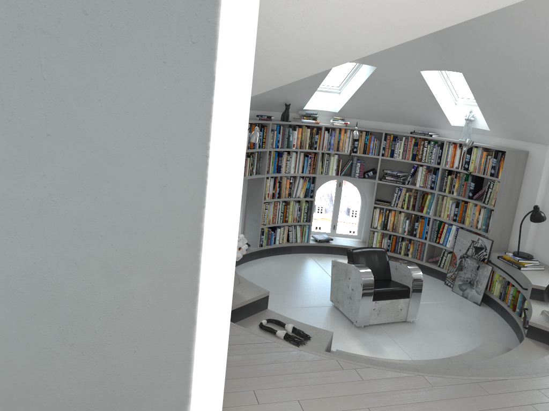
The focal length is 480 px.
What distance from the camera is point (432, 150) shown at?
6.98 m

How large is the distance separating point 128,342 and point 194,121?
1.05 m

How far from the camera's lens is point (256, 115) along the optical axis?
6904 millimetres

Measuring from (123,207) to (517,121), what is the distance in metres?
5.38

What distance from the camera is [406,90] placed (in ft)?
21.6

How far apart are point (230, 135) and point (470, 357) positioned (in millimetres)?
3752

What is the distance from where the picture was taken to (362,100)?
23.0 ft

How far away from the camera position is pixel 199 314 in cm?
223

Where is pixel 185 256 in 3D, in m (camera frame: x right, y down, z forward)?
(-0.40, 0.29, 2.14)

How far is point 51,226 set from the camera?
6.40ft

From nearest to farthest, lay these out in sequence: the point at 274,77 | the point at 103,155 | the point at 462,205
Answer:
the point at 103,155
the point at 274,77
the point at 462,205

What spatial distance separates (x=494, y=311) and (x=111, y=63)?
5.85 metres

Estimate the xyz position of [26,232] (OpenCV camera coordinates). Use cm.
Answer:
(-101, 17, 193)

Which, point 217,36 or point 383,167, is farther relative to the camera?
point 383,167

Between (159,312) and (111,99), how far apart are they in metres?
0.97

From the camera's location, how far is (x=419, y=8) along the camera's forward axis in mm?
2820

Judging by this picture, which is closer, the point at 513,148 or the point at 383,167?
the point at 513,148

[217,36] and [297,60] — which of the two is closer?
[217,36]

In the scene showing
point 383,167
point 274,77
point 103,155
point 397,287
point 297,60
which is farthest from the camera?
point 383,167

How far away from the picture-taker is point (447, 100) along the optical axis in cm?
672

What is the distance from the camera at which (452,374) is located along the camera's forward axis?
3611 mm

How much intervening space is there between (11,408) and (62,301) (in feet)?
1.78

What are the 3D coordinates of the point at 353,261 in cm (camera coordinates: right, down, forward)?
(94, 85, 568)
